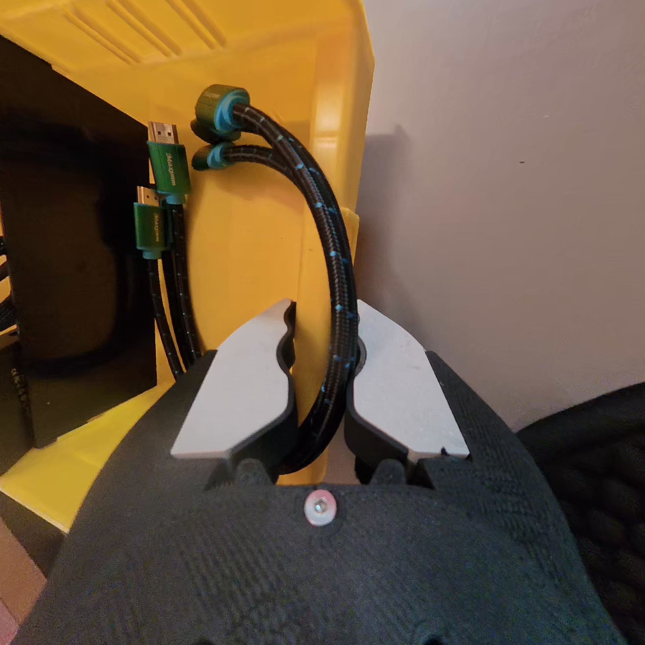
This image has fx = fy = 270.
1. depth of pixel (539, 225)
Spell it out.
One hundred twenty-four millimetres
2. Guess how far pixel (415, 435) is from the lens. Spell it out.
Sixty-seven millimetres
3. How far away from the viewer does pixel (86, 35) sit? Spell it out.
One hundred seven millimetres
